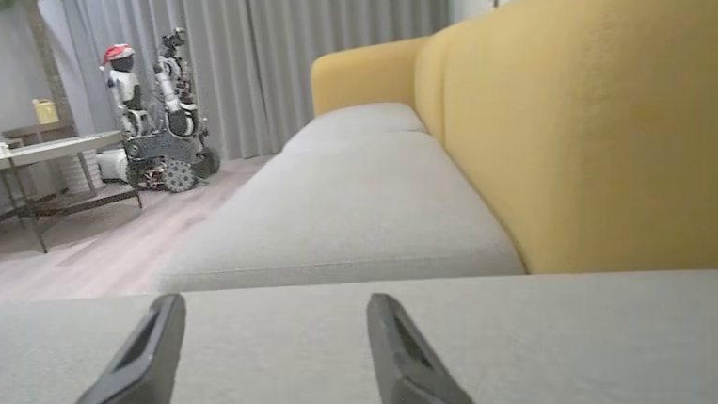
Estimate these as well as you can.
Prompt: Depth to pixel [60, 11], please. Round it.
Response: 354 cm.

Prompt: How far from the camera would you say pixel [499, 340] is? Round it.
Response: 37 cm.

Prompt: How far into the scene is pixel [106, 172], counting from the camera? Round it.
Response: 346 cm.

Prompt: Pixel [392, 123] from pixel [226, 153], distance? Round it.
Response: 236 cm.

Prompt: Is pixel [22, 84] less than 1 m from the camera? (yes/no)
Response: No.

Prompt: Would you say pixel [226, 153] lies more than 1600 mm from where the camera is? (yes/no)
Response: Yes.

